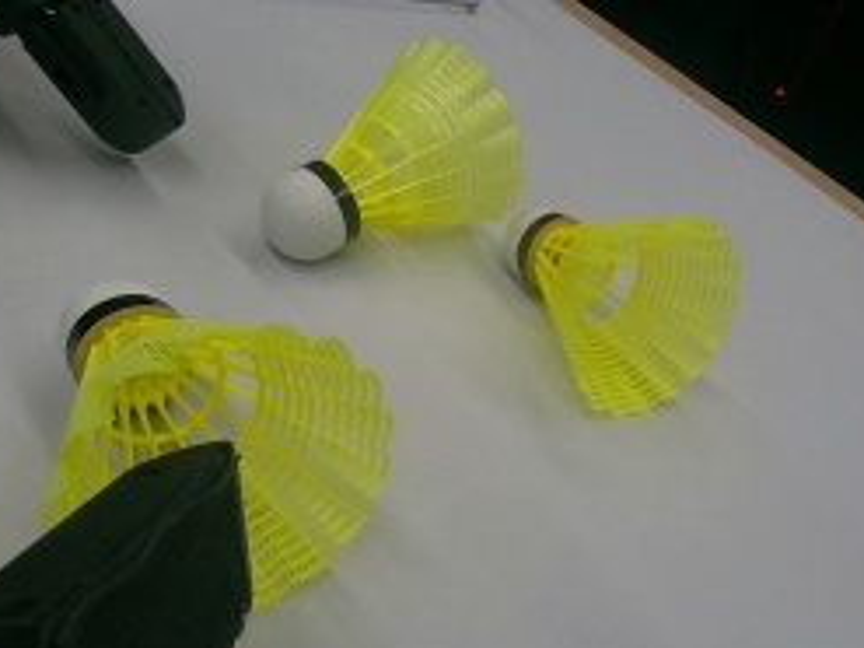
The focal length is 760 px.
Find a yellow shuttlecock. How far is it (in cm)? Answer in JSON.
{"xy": [421, 166], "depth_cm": 24.4}
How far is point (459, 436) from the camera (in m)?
0.212
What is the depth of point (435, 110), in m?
0.242
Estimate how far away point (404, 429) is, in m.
0.207
